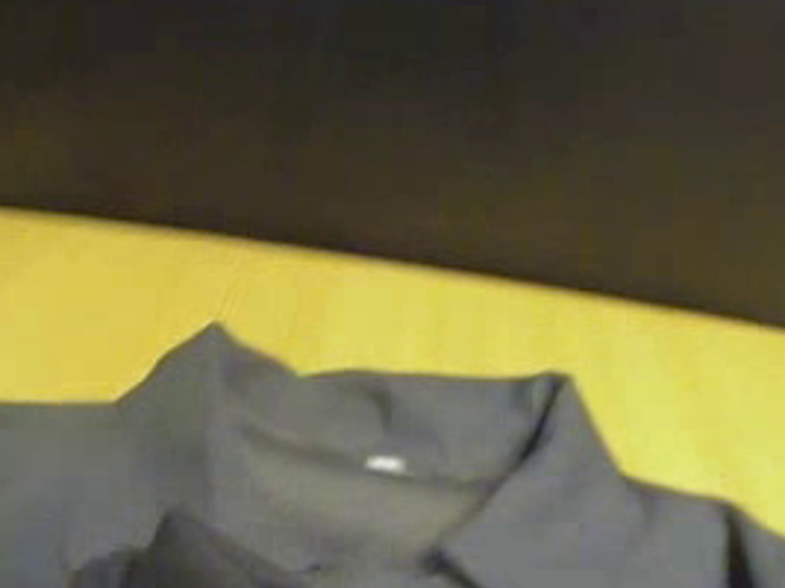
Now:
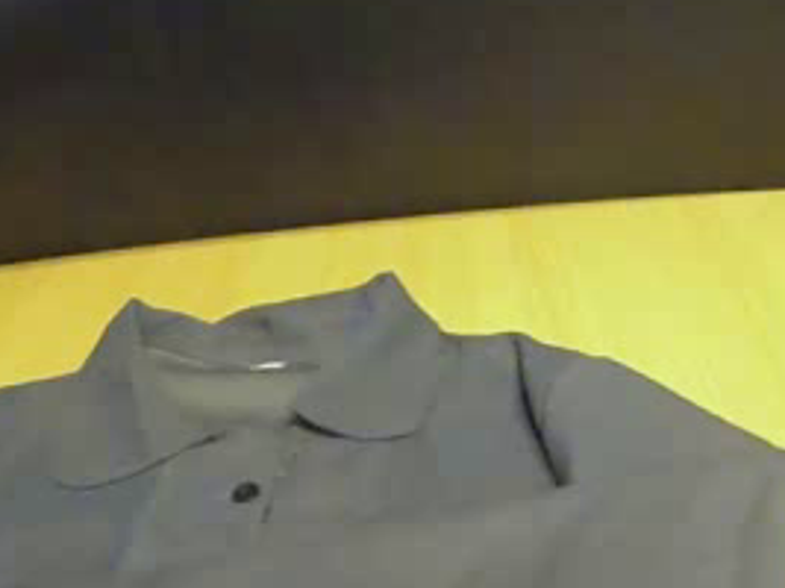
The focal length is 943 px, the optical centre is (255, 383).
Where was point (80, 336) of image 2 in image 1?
[119, 352]
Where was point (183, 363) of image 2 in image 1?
[270, 432]
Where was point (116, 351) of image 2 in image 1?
[182, 393]
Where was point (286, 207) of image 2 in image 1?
[400, 232]
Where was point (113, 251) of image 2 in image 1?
[154, 228]
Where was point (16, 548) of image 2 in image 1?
out of view
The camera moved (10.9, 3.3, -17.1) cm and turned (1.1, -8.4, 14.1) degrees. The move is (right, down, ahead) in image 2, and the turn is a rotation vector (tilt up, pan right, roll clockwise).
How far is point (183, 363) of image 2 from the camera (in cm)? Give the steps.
Same point in image 1: (270, 432)
Lens distortion: small
Corrected for the turn = (270, 432) rotated by (-1.1, 8.4, -14.1) degrees = (422, 429)
Shift in x = 422 - 183 = 239 px
Pixels from centre = 422 - 255 = 167 px
Depth = (focal length × move right - pixels from centre × move ahead) / shift = (943 × 10.9 - 167 × (-17.1)) / 239 = (10278.7 - (-2855.7)) / 239 = 13134.4 / 239 = 55.0 cm
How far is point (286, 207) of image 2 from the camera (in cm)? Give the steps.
Same point in image 1: (400, 232)
Lens distortion: too large to triangulate
Depth by eye ≈ 68.1 cm
